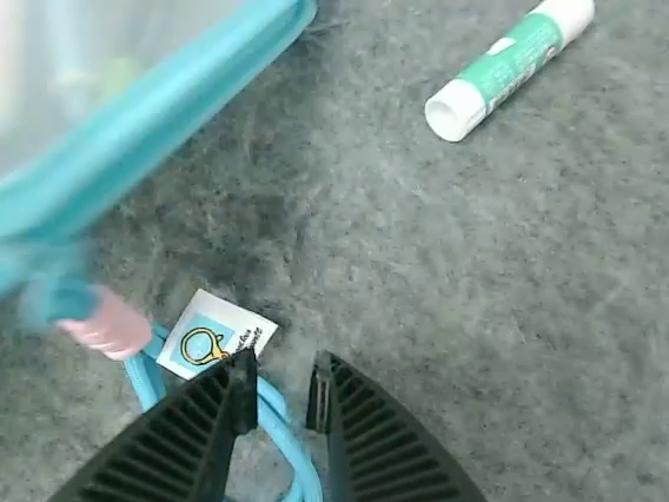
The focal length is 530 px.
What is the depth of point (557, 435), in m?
0.19
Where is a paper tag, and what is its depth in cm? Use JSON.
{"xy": [216, 337], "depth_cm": 18.7}
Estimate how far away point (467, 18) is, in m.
0.23
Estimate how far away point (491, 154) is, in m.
0.21
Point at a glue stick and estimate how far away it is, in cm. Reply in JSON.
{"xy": [509, 65], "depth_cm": 20.7}
